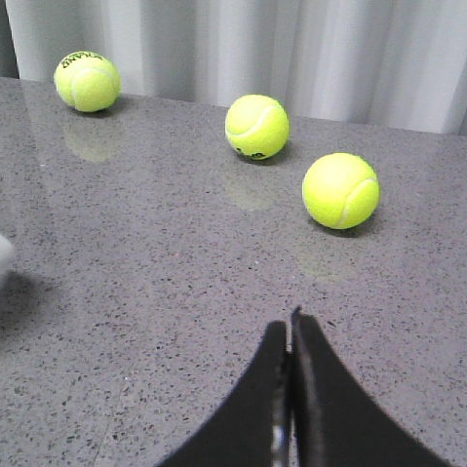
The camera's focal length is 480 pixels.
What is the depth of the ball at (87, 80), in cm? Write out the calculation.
Real span ≈ 6.5 cm
Endpoints: (74, 108), (100, 55)
Apparent span = √((100 - 74)² + (108 - 55)²) = 59 px
Distance = focal length × real span / apparent span = 480 × 6.5 / 59 = 52.9 cm
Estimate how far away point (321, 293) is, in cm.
35.6
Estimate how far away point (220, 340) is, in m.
0.310
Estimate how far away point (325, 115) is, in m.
0.638
